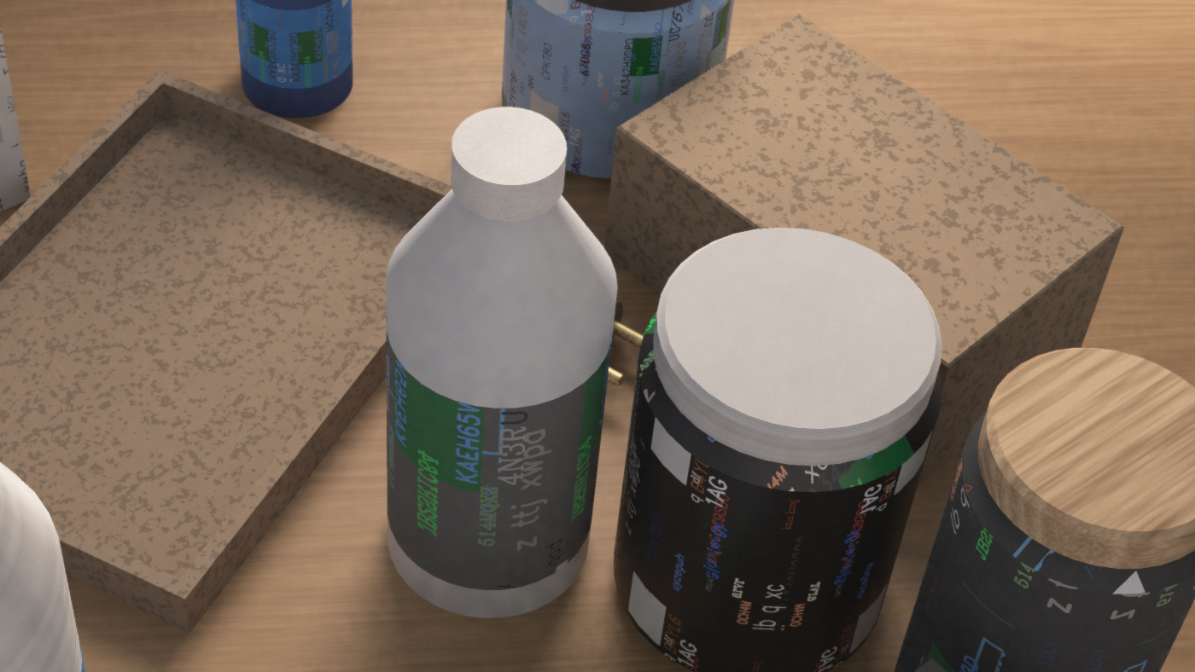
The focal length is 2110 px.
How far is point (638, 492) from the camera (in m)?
0.610
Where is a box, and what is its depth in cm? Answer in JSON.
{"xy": [873, 189], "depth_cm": 70.4}
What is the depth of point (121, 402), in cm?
69.7
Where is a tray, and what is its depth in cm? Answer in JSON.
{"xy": [191, 333], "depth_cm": 71.9}
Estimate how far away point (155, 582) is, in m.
0.632
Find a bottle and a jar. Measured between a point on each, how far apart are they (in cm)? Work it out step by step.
Bottle: at (496, 376), depth ~ 56.9 cm
Jar: at (774, 451), depth ~ 56.0 cm
Gap in the image plane ~ 7.7 cm
Depth gap = 56.9 - 56.0 = 0.9 cm
Distance = sqrt(gap in the image plane**2 + depth gap**2) = sqrt(7.7**2 + 0.9**2) = 7.8 cm
